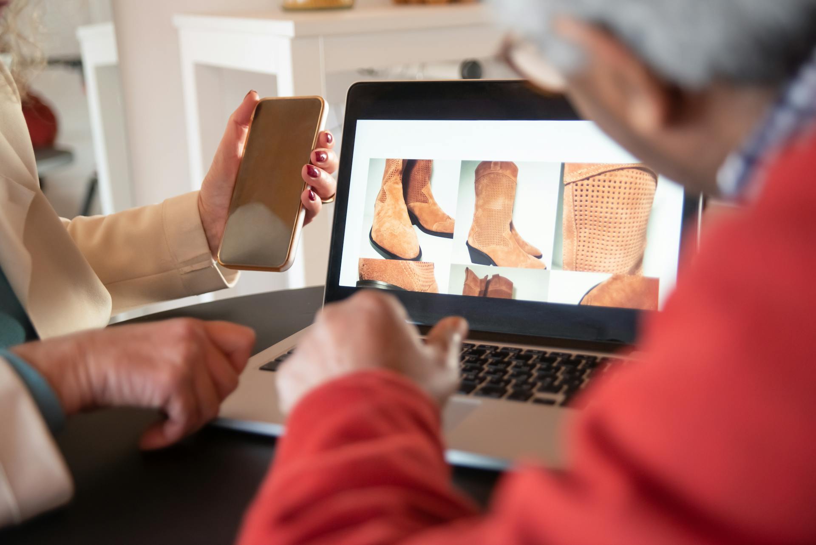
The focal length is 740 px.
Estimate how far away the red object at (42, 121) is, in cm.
163.1
